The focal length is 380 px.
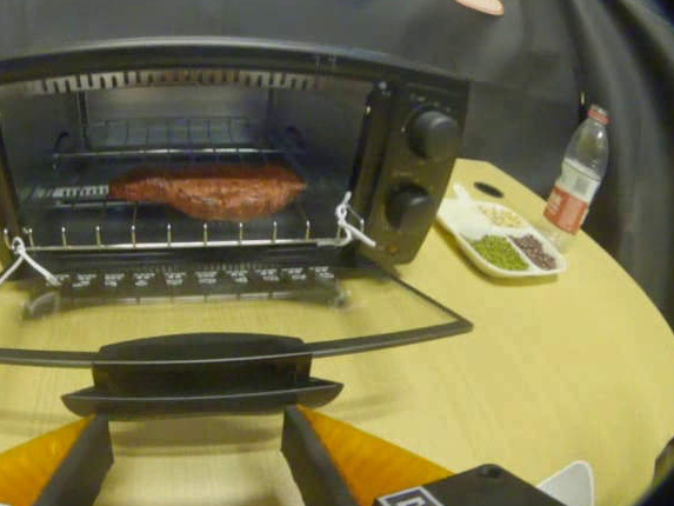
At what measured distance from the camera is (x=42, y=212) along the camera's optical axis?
232mm

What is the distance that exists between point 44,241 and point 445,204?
1.487 ft

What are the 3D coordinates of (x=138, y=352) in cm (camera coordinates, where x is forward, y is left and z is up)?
(11.8, 7.0, -4.3)

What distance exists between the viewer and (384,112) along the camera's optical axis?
238 millimetres

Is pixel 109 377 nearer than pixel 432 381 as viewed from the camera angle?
Yes

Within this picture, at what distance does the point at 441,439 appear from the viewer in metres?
0.214

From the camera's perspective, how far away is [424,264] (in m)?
0.382

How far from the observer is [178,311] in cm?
25.3

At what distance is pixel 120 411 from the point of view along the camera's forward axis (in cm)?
11.1

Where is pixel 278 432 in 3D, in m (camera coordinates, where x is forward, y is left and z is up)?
(0.192, 0.025, -0.115)

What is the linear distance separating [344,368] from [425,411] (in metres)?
0.068

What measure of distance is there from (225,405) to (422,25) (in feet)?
2.531

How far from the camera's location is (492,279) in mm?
387

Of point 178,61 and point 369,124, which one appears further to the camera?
point 369,124

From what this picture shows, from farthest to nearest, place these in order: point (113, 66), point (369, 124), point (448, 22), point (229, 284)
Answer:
1. point (448, 22)
2. point (229, 284)
3. point (369, 124)
4. point (113, 66)

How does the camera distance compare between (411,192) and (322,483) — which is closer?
(322,483)

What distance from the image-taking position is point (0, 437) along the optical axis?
123 mm

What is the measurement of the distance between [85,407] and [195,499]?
8.7 centimetres

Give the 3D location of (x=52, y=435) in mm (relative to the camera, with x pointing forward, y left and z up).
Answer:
(90, 92, -78)

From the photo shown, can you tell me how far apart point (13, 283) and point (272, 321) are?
0.220 meters

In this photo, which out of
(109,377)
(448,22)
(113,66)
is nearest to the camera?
(109,377)

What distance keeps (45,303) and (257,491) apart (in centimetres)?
22.0

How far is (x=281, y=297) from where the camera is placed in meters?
0.291
